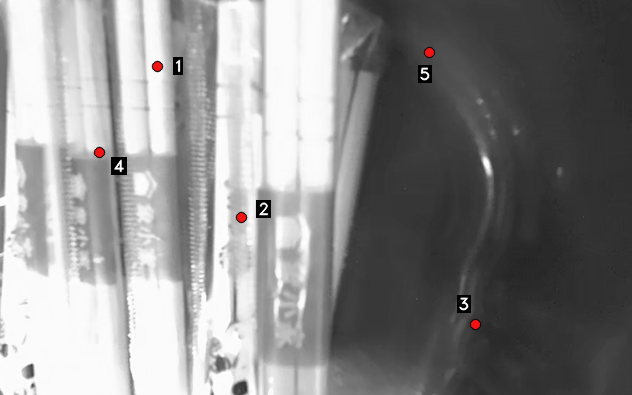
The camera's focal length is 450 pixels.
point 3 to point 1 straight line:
94 millimeters
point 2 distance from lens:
97 millimeters
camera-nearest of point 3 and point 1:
point 1
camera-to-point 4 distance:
93 millimeters
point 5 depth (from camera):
106 millimeters
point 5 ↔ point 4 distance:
75 millimeters
